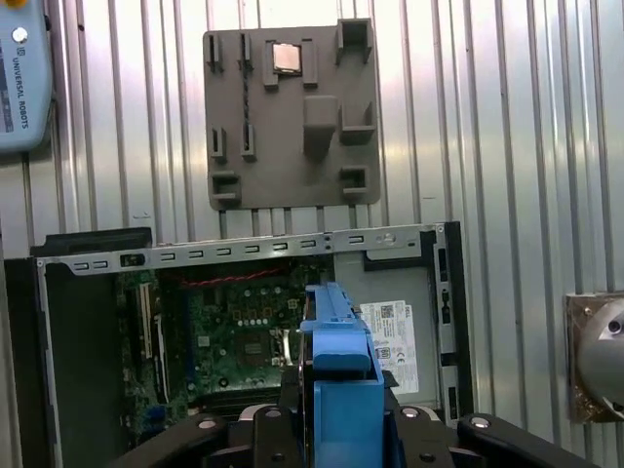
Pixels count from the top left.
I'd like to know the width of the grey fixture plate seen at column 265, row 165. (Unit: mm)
203 millimeters
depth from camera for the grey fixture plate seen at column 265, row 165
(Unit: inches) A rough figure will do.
19 inches
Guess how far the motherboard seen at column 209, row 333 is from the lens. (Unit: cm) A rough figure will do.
46 centimeters
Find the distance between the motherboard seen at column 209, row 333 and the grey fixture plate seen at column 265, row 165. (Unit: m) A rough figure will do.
0.21 meters
